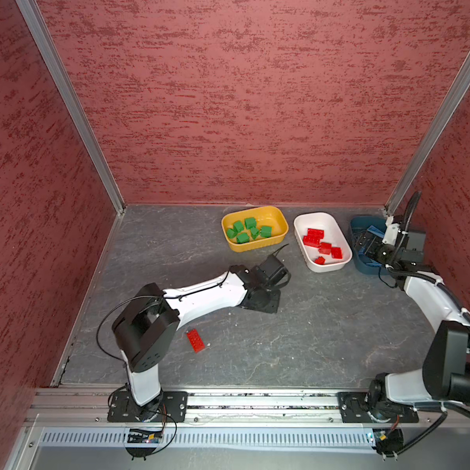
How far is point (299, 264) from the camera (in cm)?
105.4
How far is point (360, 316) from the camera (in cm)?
93.0
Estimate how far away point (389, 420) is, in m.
0.74
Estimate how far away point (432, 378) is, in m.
0.47
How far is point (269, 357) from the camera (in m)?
0.85
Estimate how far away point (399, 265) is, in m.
0.67
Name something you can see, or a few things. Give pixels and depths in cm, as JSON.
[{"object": "red lego brick long", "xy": [197, 344], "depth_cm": 85.3}]
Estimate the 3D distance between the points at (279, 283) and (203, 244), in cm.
33.0
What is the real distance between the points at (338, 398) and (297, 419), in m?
0.13
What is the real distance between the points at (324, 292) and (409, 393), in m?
0.43
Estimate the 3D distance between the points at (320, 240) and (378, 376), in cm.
52.0
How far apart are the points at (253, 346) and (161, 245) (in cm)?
52.2
